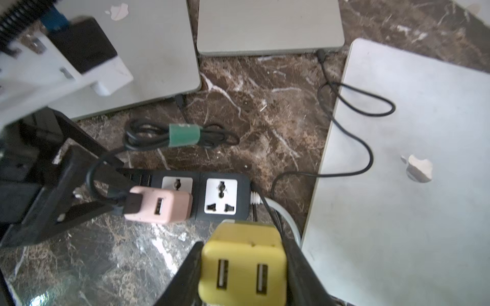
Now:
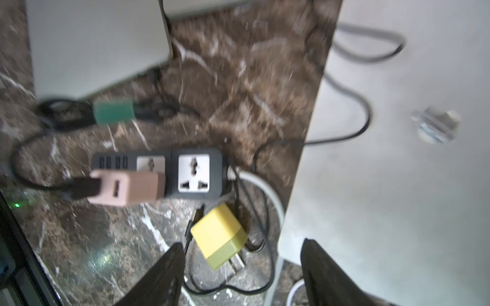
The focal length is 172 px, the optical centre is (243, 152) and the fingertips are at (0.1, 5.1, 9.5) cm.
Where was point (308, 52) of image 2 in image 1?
[318, 102]
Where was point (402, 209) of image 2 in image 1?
[398, 237]
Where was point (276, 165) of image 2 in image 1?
[291, 193]
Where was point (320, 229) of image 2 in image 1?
[332, 254]
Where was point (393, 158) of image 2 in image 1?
[390, 193]
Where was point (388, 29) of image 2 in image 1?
[380, 94]
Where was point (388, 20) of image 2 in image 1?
[381, 87]
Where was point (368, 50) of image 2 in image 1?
[367, 107]
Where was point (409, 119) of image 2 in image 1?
[400, 163]
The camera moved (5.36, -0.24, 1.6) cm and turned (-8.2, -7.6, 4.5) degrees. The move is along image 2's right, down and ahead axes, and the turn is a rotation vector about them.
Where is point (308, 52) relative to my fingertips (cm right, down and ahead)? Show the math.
Match in image 1: (318, 102)
Lens distortion: small
With the camera's turn undone = (318, 102) rotated by (8.2, 7.6, -4.5) degrees = (347, 61)
Disparity in x = 347 - 308 = 39 px
Pixels from centre = 347 - 243 = 104 px
Depth = (focal length * move right - pixels from centre * move ahead) / disparity = (172 * 5.36 - 104 * 1.6) / 39 = (921.92 - 166.4) / 39 = 755.52 / 39 = 19.4 cm
Right of the camera ~ 7.4 cm
Down from the camera ~ -10.5 cm
Offset = (right, down, depth) - fingertips = (7.4, -10.5, 19.4) - (0.1, 5.1, 9.5) = (7.3, -15.6, 9.9) cm
Is that point where the fingertips would close? no
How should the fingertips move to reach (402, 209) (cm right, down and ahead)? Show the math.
Match in image 1: (398, 237)
Lens distortion: small
With the camera's turn undone = (398, 237) rotated by (8.2, 7.6, -4.5) degrees = (440, 204)
Disparity in x = 440 - 402 = 38 px
Pixels from centre = 440 - 243 = 197 px
Depth = (focal length * move right - pixels from centre * move ahead) / disparity = (172 * 5.36 - 197 * 1.6) / 38 = (921.92 - 315.2) / 38 = 606.72 / 38 = 16.0 cm
Right of the camera ~ 14.8 cm
Down from the camera ~ 4.9 cm
Offset = (right, down, depth) - fingertips = (14.8, 4.9, 16.0) - (0.1, 5.1, 9.5) = (14.7, -0.2, 6.5) cm
Is that point where the fingertips would close? no
